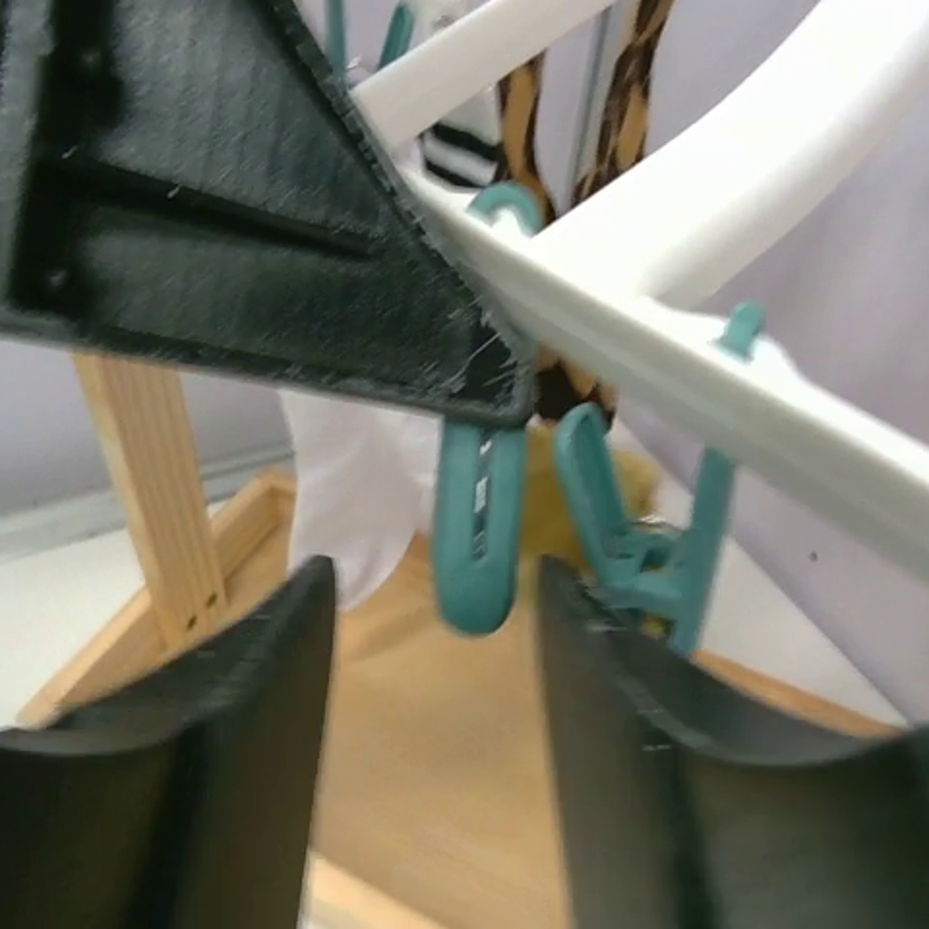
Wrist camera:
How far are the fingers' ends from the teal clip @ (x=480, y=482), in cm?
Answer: Roughly 2.6 centimeters
